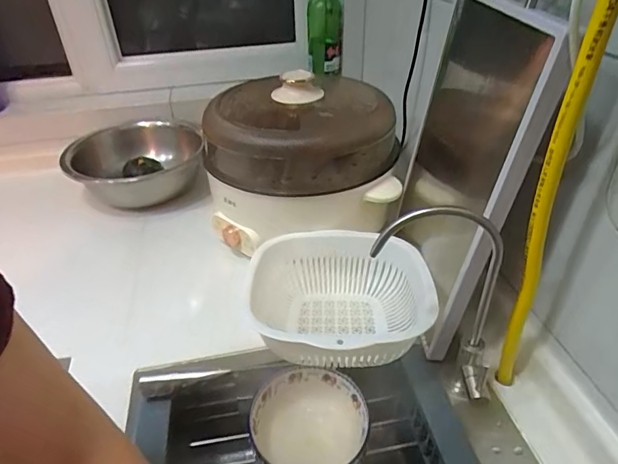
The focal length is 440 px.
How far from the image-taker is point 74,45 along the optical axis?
976 mm

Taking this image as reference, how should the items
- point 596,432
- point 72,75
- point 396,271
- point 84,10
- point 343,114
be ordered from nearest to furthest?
point 596,432 < point 396,271 < point 343,114 < point 84,10 < point 72,75

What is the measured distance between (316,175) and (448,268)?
27.1 cm

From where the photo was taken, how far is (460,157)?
0.725 metres

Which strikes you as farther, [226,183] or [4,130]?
[4,130]

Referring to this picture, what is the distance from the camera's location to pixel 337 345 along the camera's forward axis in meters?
0.477

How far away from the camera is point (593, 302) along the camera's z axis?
18.59 inches

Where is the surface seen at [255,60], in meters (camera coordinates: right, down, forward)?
(-0.146, -0.472, 1.204)

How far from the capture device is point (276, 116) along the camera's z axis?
0.713 metres

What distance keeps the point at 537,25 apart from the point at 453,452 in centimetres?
44.8

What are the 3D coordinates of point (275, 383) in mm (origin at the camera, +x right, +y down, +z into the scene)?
(-42, 192, 554)

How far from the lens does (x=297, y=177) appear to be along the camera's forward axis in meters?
0.678

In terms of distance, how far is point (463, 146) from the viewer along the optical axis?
27.59 inches

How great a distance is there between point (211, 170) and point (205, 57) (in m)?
0.561

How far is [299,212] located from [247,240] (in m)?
0.103

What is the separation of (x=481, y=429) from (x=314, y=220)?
36.8 centimetres

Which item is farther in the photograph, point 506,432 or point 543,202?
point 506,432

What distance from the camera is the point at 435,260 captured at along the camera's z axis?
28.73 inches

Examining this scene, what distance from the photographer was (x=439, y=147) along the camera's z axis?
0.712m

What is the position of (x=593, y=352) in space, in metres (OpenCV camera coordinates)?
(0.312, 0.132, 0.479)

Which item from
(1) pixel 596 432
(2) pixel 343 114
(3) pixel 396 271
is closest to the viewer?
(1) pixel 596 432

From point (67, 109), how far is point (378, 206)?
80.7 centimetres

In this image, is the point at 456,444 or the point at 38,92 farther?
the point at 38,92
